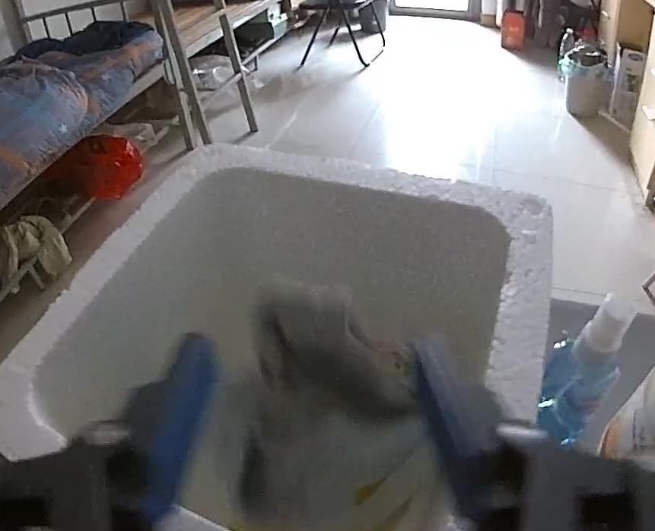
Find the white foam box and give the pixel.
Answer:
[372, 163]

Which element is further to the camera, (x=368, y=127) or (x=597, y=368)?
(x=368, y=127)

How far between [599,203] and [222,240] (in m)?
1.76

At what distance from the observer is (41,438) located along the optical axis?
0.392 feet

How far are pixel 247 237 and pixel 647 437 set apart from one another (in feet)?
0.73

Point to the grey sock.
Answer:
[319, 376]

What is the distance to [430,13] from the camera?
3.25 meters

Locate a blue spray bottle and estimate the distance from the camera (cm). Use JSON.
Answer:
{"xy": [577, 376], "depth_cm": 20.5}

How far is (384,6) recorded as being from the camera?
287.2 cm

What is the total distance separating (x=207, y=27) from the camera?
6.040 feet

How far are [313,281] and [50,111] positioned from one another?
116.5 centimetres

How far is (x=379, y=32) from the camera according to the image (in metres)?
2.85

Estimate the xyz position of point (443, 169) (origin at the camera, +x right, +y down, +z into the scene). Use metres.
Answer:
(0.462, -0.379, 1.792)

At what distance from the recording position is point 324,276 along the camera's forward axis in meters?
0.23

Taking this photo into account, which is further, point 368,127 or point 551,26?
point 551,26

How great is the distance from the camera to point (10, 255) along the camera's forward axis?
129.9 centimetres

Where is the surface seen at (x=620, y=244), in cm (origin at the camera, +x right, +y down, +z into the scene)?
(103.1, -5.1, 141.0)

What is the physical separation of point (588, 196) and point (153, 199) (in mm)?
1798

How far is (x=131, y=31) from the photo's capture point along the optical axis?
59.65 inches

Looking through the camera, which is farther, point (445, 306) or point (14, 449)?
point (445, 306)
